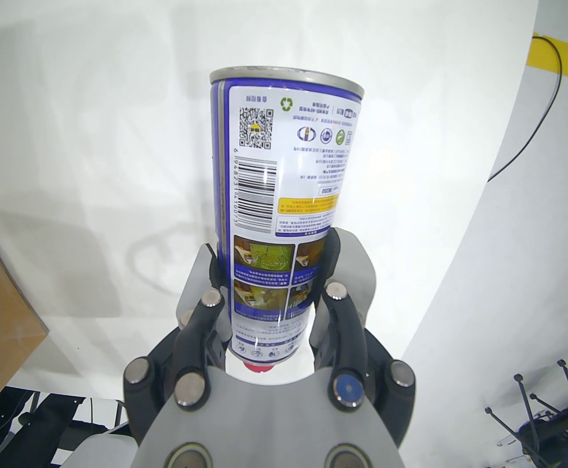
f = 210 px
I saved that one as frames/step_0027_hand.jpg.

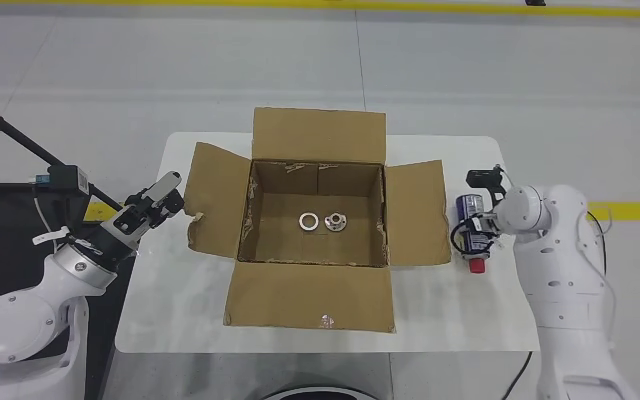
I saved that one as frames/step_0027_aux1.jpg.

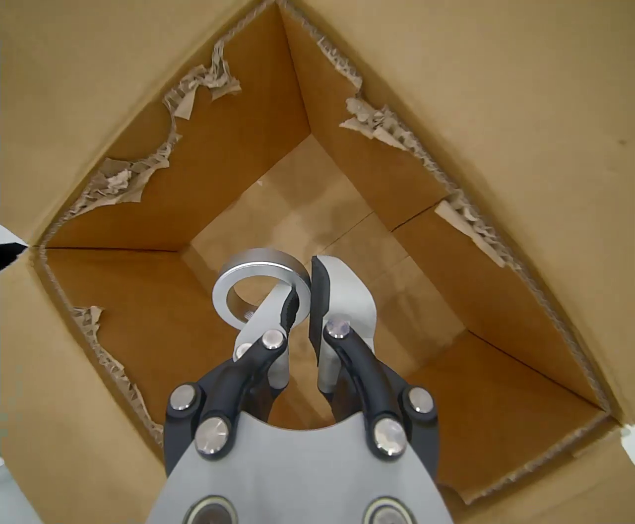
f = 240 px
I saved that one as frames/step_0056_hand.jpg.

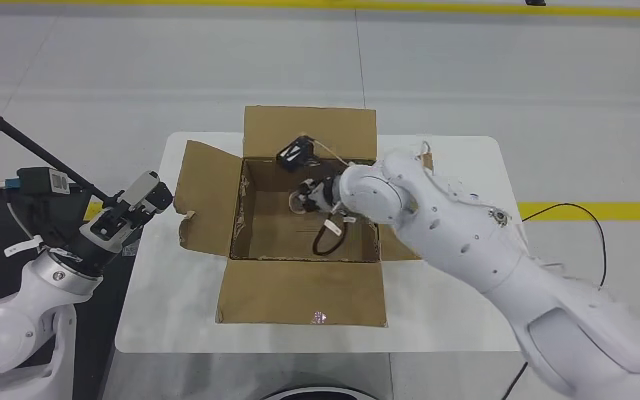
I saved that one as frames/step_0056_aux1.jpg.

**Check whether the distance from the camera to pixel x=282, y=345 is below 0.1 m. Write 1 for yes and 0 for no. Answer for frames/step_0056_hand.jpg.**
1

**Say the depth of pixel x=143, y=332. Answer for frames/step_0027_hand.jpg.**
0.223 m

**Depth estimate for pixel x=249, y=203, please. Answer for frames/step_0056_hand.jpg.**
0.290 m

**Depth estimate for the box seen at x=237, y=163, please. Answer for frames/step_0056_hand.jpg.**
0.229 m

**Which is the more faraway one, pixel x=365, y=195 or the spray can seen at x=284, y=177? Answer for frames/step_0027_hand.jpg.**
pixel x=365, y=195

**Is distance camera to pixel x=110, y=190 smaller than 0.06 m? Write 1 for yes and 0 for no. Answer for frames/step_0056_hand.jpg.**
0

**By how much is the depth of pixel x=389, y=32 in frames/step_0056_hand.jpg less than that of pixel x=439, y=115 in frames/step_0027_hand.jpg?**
0.021 m

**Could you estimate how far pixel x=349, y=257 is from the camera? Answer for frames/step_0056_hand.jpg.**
0.278 m

